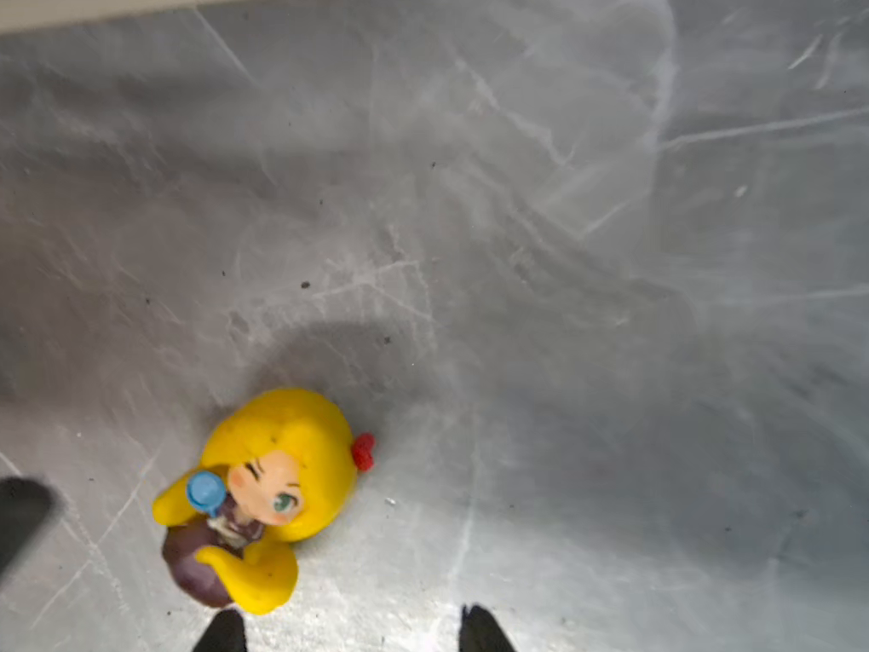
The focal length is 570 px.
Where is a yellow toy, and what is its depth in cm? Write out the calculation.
Pixel: (265, 492)
Endpoints: (192, 596), (319, 395)
Apparent size = √((319 − 192)² + (596 − 395)²) = 238 px
Real size ≈ 5.8 cm
Depth = focal length × real size ÷ apparent size = 570 × 5.8 ÷ 238 = 13.9 cm
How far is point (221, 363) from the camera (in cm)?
17.7
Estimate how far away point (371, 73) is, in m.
0.167
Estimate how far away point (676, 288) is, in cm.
14.2
